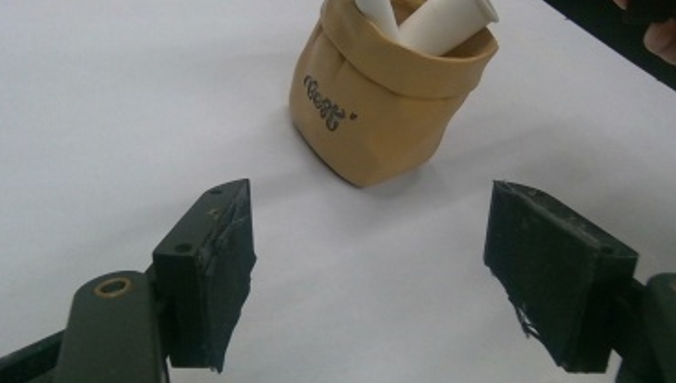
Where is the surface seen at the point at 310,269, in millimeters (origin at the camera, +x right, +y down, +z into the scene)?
(-12, 33, 167)

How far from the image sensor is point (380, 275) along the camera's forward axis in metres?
0.174

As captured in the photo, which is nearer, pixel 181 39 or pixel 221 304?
pixel 221 304

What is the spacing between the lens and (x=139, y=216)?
0.161 m

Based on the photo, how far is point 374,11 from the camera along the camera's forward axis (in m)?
0.156

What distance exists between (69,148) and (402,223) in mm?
156

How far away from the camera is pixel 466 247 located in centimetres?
19.9

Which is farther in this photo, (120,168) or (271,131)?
(271,131)

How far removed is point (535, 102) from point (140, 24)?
0.292 meters

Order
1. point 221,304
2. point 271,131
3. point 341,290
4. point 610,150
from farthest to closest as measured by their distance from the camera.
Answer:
point 610,150, point 271,131, point 341,290, point 221,304

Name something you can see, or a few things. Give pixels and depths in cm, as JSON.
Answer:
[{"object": "pouch", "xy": [382, 100], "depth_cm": 16.6}]

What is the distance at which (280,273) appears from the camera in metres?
0.161

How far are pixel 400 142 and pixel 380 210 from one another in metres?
0.037

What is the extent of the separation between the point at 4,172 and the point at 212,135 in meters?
0.086

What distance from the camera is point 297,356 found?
0.464ft

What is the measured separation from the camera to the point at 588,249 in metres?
0.070

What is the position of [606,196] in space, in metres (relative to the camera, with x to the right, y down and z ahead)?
(0.175, 0.003, 0.262)

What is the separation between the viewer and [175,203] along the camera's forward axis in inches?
6.67
